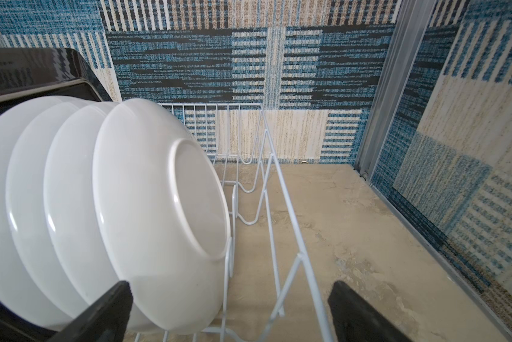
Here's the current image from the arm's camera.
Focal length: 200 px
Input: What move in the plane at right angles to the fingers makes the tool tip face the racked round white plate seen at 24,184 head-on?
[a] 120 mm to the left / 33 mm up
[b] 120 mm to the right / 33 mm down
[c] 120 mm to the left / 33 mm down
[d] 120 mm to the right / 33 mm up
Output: [a]
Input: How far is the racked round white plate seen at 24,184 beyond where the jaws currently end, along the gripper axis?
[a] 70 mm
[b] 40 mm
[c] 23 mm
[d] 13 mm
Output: [b]
